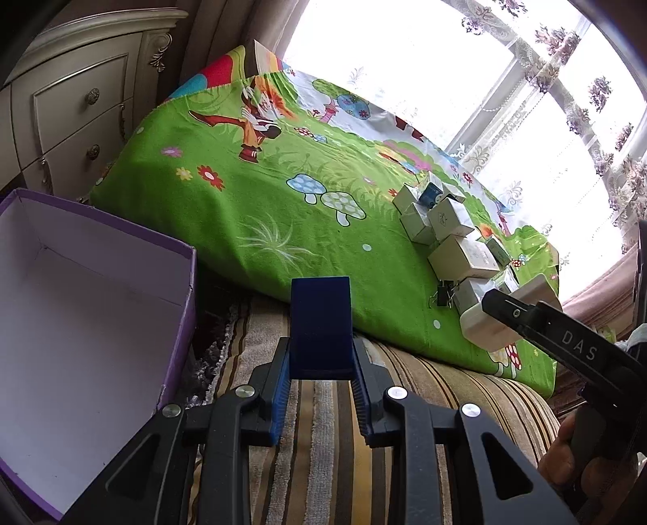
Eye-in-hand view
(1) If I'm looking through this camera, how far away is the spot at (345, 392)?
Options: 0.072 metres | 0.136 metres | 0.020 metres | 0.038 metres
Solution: 0.136 metres
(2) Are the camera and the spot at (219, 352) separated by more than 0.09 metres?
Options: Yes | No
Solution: Yes
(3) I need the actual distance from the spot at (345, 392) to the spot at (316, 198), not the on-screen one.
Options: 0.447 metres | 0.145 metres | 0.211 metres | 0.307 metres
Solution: 0.211 metres
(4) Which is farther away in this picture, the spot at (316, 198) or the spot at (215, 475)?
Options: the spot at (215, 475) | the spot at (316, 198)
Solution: the spot at (316, 198)
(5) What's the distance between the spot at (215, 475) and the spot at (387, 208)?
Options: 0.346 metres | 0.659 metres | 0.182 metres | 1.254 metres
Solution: 0.346 metres
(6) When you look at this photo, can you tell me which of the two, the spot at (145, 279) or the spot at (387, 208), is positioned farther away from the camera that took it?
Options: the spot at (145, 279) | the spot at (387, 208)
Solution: the spot at (387, 208)
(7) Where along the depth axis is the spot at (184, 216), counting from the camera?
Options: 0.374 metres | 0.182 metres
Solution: 0.182 metres
